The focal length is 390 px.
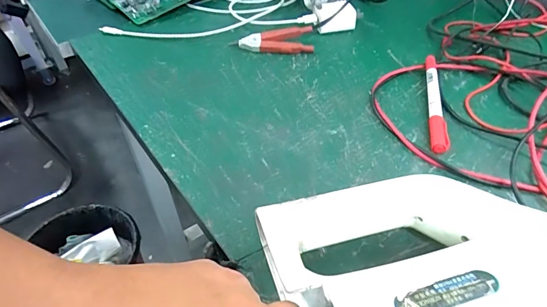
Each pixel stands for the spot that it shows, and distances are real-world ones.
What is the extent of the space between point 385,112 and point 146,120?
23.3 cm

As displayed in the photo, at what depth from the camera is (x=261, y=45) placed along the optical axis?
0.47m

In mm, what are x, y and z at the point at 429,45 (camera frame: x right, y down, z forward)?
(188, -130, 473)

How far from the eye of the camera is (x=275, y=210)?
24.8cm

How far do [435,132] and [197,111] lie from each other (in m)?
0.22

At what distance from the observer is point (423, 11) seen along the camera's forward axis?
53.6 cm

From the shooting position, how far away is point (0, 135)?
166.4cm

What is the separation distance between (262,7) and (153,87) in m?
0.23

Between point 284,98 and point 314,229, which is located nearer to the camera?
point 314,229

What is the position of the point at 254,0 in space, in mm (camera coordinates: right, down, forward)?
(-29, -229, 589)

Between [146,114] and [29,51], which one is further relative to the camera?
[29,51]

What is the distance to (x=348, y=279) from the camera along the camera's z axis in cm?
19.9

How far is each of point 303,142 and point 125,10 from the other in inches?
14.54

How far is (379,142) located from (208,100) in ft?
0.58

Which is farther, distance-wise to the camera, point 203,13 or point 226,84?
point 203,13

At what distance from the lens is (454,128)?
357 mm

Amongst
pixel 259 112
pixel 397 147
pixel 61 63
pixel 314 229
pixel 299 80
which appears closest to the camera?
pixel 314 229

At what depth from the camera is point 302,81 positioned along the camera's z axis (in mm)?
425

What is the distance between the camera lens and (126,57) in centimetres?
48.2

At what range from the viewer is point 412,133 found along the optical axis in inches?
13.95

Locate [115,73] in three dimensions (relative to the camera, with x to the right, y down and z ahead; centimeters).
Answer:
(-18.3, -9.3, 45.7)

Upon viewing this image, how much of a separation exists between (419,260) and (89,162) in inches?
58.49

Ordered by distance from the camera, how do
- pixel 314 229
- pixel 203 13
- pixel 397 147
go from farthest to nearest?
pixel 203 13
pixel 397 147
pixel 314 229
